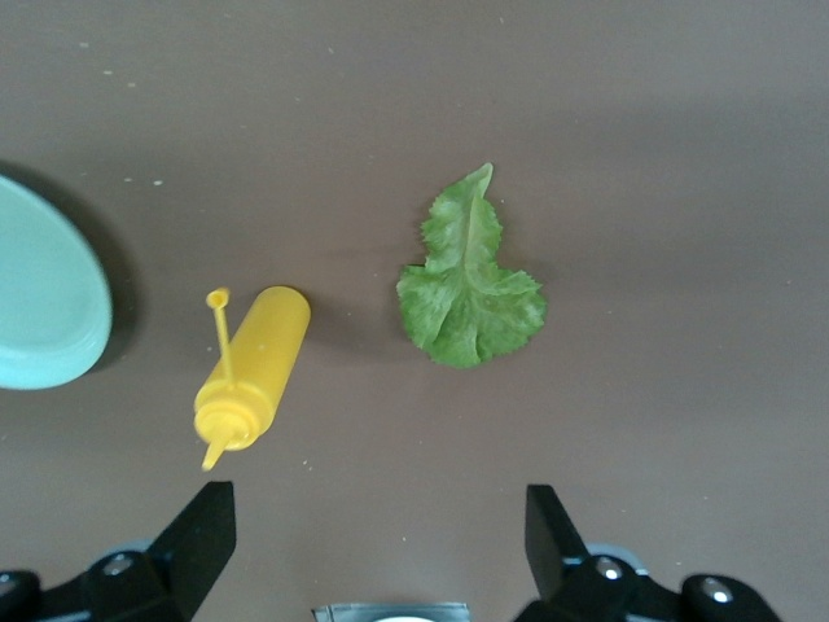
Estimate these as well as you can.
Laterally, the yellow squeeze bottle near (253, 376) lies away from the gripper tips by 3.6 inches left.
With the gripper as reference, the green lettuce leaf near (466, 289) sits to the right.
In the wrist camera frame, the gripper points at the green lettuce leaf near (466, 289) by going up.
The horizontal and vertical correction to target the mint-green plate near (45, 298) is 11.8 inches left and 1.7 inches up.
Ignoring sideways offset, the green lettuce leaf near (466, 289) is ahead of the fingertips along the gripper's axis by 9.6 inches.
